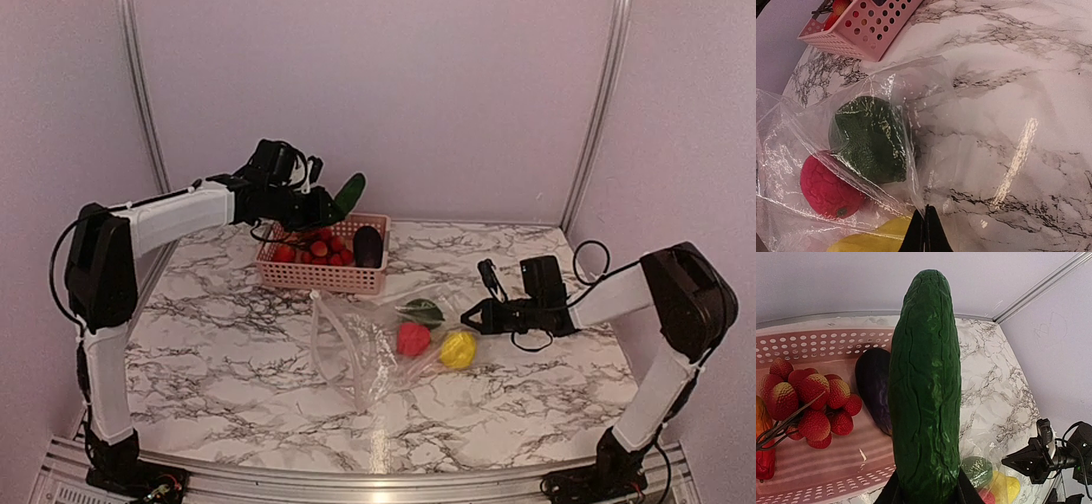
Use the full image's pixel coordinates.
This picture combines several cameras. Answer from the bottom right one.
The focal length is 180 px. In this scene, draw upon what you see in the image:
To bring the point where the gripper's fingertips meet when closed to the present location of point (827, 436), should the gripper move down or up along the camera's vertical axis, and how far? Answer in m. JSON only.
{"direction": "down", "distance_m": 0.019}

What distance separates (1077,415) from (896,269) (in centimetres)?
75.2

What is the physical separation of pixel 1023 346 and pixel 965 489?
2.363 ft

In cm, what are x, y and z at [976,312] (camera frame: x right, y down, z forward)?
(17.8, -24.7, 58.7)

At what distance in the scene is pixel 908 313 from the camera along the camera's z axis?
0.08 m

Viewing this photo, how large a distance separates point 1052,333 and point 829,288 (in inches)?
27.86

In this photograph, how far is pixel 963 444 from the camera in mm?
352

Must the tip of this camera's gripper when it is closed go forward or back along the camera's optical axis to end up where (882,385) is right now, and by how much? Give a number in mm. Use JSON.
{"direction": "forward", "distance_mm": 144}

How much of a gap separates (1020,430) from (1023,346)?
353mm

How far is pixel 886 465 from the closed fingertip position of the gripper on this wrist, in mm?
189

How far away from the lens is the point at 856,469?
0.753 ft

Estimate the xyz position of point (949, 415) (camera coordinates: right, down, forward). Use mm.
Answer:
(8, 13, 65)

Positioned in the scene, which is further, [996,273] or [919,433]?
[996,273]

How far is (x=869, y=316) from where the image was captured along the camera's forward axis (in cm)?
35.2

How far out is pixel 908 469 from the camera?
0.06 metres

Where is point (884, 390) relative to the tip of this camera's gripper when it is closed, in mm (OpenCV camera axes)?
(-60, -42, 145)

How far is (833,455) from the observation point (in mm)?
221

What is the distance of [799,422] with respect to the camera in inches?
6.49

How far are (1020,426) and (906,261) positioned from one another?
536 millimetres

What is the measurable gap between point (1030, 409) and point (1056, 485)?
0.38m

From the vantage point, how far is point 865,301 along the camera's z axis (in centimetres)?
33.6

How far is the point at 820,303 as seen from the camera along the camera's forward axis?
27.7 cm

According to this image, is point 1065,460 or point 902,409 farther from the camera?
point 1065,460

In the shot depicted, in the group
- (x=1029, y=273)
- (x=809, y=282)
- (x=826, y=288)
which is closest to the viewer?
(x=809, y=282)

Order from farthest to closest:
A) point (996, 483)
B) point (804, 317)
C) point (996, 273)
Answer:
point (996, 273) → point (996, 483) → point (804, 317)

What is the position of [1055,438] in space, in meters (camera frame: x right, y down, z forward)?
(0.263, 0.118, 0.287)
